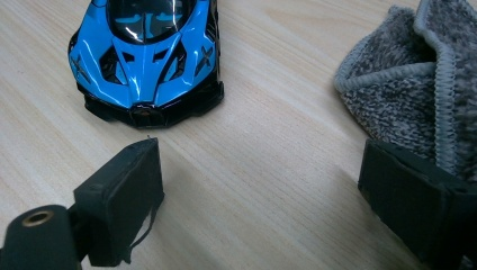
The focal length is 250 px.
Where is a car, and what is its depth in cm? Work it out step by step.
Pixel: (144, 46)
Edges: (70, 64), (218, 64)
Apparent size = 218 − 70 = 148 px
Physical size ≈ 6.8 cm
Depth = focal length × physical size ÷ apparent size = 250 × 6.8 ÷ 148 = 11.5 cm
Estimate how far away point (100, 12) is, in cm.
11.5
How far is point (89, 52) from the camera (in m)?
0.110
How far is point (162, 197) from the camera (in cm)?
9.9
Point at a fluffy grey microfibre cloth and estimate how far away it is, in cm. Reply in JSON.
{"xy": [406, 77], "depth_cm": 10.3}
